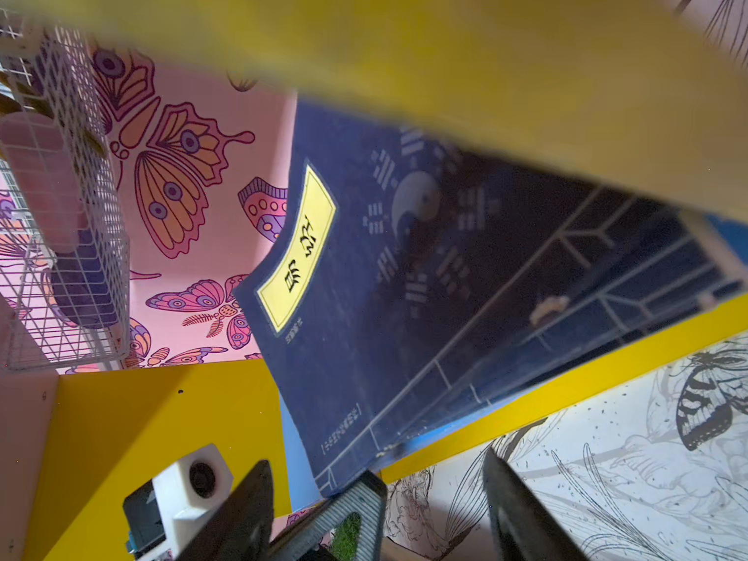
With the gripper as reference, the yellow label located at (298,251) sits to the left.
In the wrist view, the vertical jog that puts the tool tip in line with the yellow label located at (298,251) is 2.6 centimeters up.
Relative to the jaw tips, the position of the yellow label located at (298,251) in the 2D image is higher.
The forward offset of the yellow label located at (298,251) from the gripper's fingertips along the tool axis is 10.2 centimeters.
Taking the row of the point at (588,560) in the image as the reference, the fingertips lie above it.
